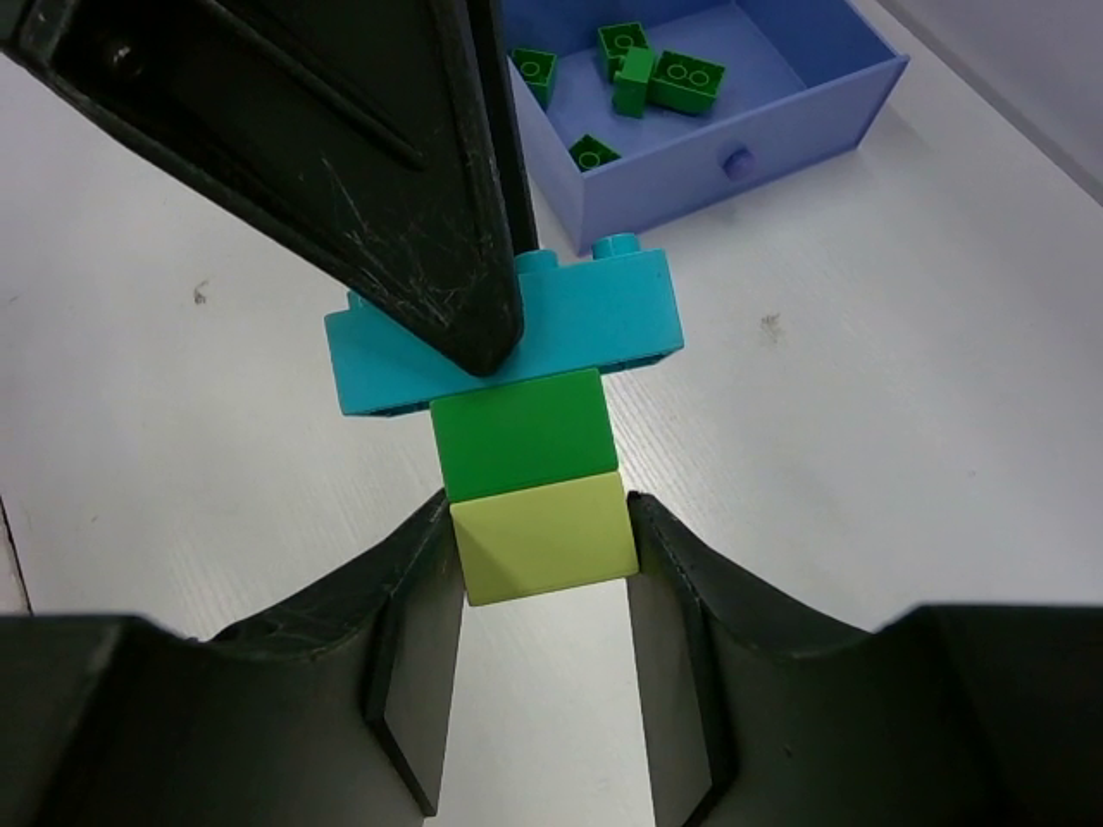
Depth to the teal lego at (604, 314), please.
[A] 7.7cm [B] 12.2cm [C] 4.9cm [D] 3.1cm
[B]
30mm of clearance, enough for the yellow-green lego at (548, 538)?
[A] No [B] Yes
[B]
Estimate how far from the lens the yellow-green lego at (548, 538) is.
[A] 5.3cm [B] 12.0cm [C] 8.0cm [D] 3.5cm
[B]
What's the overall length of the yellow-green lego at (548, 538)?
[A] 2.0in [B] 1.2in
[B]
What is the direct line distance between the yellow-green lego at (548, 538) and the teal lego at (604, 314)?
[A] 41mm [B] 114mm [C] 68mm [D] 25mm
[A]
